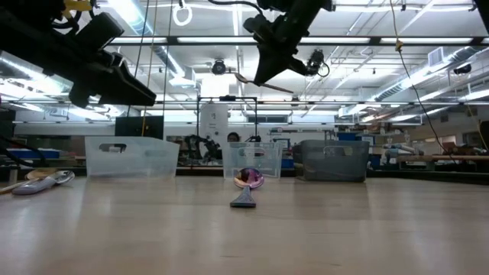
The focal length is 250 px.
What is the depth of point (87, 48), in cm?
34.0
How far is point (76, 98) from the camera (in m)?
0.302
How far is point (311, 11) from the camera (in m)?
0.488
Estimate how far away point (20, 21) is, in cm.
31.6
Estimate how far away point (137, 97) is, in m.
0.382
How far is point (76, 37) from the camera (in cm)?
33.8
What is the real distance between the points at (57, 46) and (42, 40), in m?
0.017
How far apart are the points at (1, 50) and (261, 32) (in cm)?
38.1
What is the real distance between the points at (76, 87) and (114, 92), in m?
0.071
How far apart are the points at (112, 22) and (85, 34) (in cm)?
4.0
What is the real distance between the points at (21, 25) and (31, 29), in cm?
1.1
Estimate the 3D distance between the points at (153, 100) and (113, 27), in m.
0.114
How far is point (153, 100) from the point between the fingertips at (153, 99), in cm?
2.2
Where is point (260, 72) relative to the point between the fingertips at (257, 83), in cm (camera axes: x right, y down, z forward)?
0.6, -2.1, -1.3
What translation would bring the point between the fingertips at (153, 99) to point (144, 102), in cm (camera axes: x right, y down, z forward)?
-0.6, 0.9, -2.6
